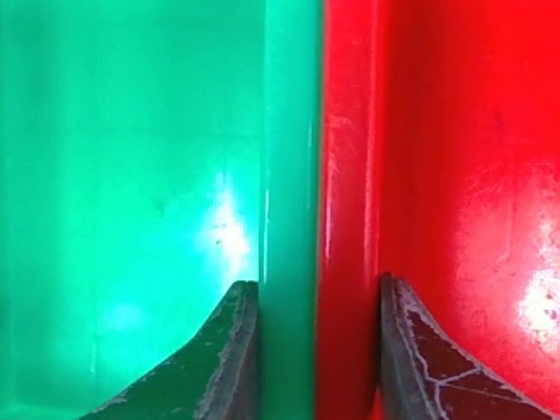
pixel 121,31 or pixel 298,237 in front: Pixel 298,237
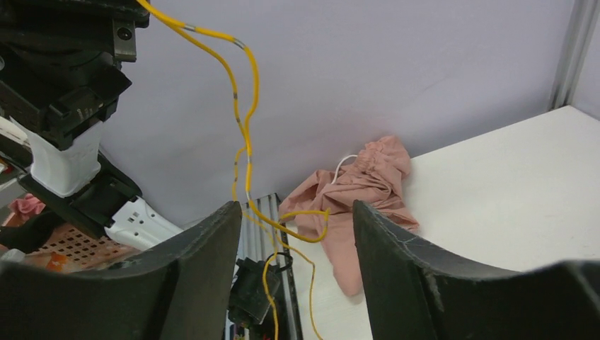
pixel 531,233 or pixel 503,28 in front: Pixel 531,233
